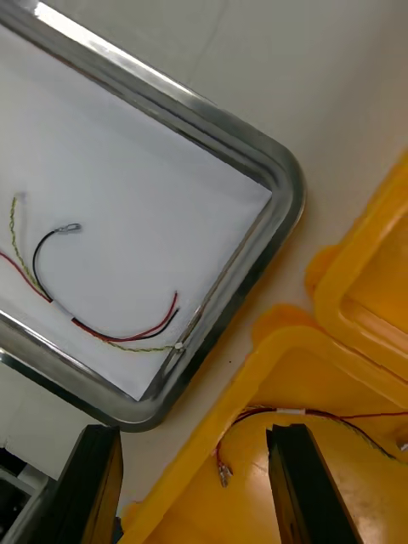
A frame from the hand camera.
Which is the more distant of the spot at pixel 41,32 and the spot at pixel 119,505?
The spot at pixel 119,505.
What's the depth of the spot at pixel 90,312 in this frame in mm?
Approx. 291 millimetres.
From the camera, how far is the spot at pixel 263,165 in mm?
Approx. 235 millimetres.
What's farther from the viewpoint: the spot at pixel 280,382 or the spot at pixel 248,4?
The spot at pixel 280,382.
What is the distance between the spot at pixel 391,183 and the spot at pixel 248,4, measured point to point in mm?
Approx. 159 millimetres.
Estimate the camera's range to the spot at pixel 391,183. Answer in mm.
Approx. 183 millimetres.
